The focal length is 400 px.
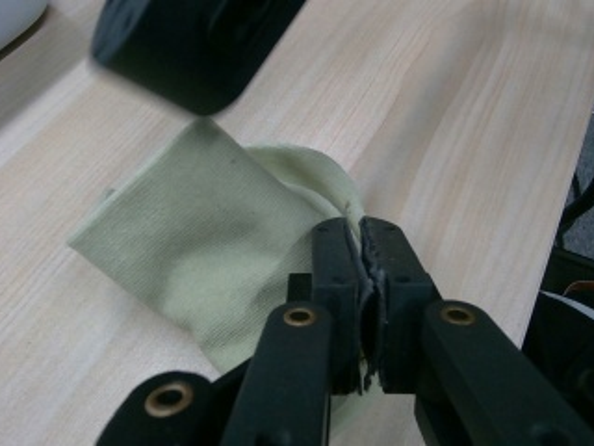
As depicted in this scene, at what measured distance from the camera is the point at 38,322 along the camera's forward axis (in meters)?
0.131

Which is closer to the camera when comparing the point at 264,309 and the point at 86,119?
the point at 264,309

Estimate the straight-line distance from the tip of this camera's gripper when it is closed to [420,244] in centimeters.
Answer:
3.5

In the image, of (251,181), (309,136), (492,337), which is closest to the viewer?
(492,337)

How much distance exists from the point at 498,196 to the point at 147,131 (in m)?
0.138

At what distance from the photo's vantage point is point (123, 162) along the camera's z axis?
15.8 cm

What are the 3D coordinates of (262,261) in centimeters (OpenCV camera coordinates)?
(-0.8, 0.9, 9.7)

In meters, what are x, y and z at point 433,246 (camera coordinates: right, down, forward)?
(0.047, 0.008, 0.136)

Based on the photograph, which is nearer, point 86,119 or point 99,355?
point 99,355

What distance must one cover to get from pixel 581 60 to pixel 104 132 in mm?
206

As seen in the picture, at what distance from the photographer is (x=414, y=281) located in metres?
0.071

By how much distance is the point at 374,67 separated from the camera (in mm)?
175

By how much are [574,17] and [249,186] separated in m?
0.190

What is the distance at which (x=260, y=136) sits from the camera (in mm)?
160

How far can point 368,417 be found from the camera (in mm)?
109

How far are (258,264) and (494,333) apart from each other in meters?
0.054

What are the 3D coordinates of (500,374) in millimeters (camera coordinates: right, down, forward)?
(28, 21, 53)

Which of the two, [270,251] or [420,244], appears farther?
[420,244]

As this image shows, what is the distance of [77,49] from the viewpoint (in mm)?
188

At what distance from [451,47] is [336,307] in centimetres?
15.6

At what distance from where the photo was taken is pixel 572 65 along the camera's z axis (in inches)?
6.65

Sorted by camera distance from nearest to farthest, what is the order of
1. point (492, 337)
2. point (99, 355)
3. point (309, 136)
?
point (492, 337)
point (99, 355)
point (309, 136)

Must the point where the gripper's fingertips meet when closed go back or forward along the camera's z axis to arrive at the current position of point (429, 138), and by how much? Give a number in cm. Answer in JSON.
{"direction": "forward", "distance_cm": 4.4}

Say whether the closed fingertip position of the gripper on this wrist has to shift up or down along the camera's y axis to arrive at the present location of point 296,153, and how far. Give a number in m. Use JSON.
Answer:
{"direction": "up", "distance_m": 0.027}

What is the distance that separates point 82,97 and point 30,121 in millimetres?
22

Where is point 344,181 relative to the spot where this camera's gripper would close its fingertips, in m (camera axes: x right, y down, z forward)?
(-0.003, -0.019, 0.002)

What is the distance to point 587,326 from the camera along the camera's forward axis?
0.778ft
